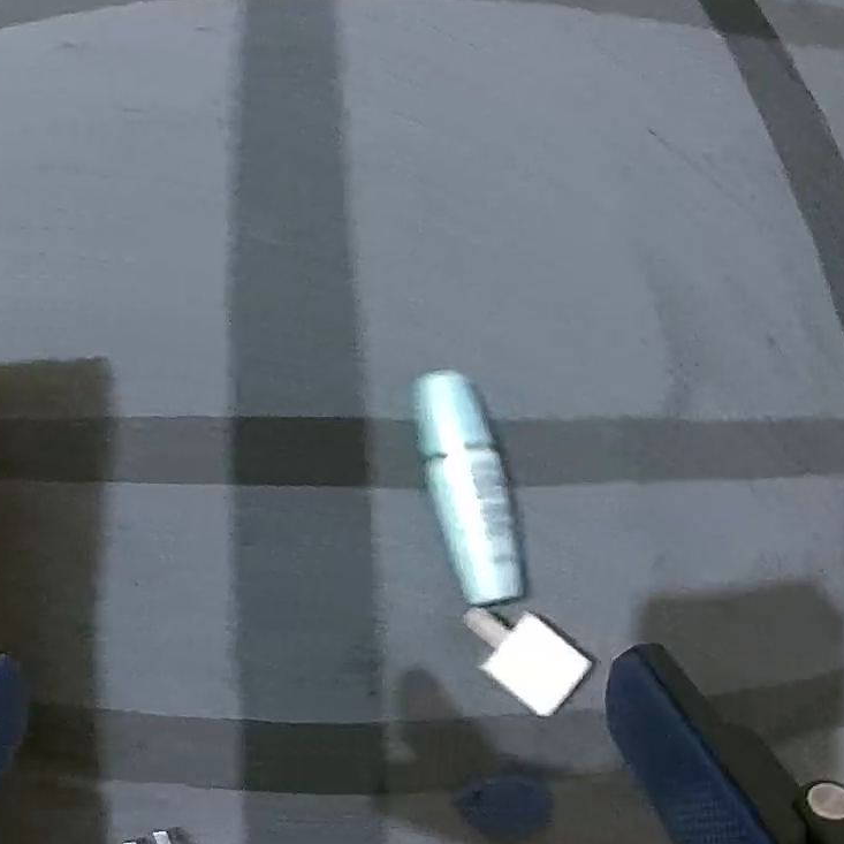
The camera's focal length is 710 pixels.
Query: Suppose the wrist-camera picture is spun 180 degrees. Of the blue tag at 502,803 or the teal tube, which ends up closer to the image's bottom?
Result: the teal tube
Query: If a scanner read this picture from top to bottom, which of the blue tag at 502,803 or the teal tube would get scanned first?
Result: the teal tube
